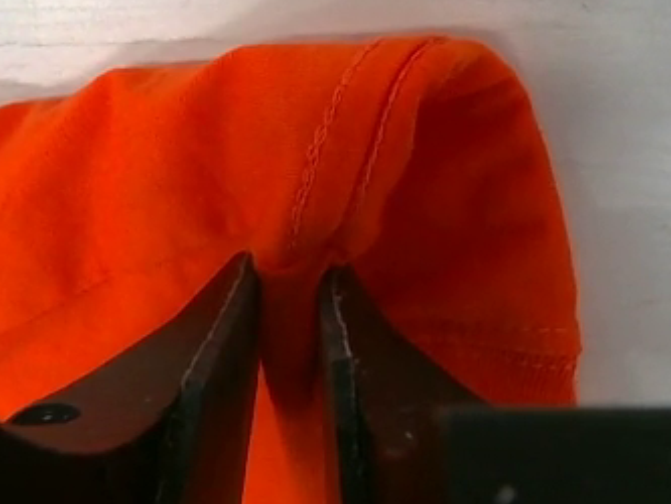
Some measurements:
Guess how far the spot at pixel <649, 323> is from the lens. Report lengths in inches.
Approximately 5.6 in

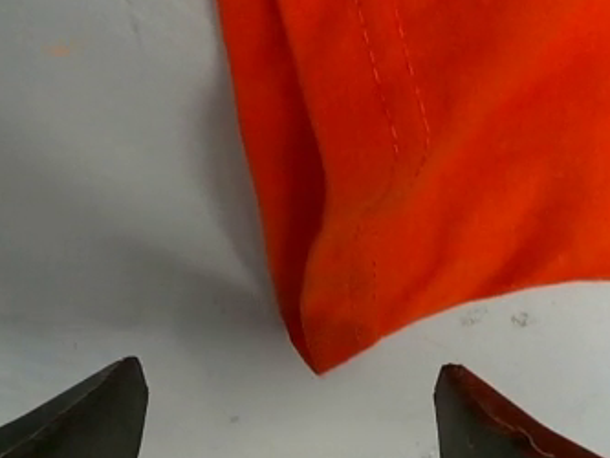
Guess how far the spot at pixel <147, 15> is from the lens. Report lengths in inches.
Approximately 5.0 in

